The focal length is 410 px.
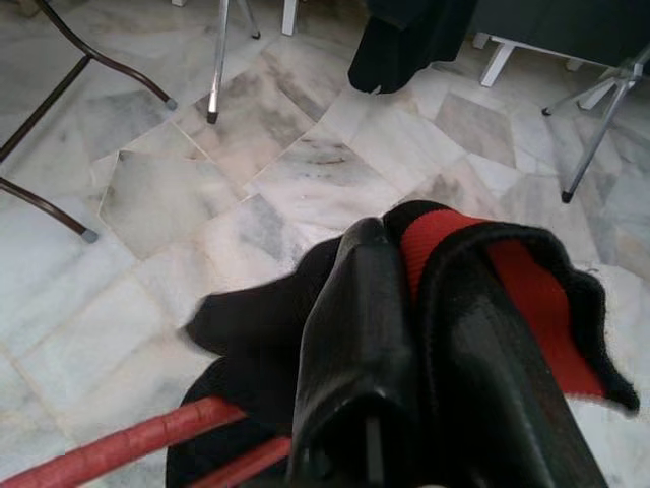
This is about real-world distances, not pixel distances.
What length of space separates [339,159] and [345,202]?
0.15 metres

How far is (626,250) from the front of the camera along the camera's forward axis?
1.15 meters

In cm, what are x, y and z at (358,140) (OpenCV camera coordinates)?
(9.6, -28.5, 120.6)

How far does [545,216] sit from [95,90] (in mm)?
1319

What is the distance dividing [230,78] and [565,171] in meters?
1.09

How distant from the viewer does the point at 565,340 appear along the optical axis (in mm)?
73

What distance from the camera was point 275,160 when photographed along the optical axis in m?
1.11

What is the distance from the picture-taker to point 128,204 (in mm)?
962

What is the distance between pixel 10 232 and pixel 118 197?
22.6cm

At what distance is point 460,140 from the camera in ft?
4.21

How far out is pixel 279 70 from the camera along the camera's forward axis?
1.32m

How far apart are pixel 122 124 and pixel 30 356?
2.011 feet

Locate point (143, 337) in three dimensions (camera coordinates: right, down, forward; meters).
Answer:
(-0.364, 0.199, 0.820)

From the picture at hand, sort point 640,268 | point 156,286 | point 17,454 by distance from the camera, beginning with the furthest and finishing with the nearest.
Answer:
point 640,268
point 156,286
point 17,454

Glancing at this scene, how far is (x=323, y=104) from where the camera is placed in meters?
1.27

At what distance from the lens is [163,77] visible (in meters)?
1.21

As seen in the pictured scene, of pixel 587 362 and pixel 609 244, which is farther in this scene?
pixel 609 244

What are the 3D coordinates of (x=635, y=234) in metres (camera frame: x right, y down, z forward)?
(0.906, -0.010, 1.193)

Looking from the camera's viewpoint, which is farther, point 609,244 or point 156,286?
point 609,244

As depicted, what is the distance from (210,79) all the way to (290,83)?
0.803 feet

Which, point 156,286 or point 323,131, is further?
point 323,131

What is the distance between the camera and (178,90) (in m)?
1.19

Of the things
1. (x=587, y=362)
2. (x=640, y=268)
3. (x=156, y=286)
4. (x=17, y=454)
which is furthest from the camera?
(x=640, y=268)
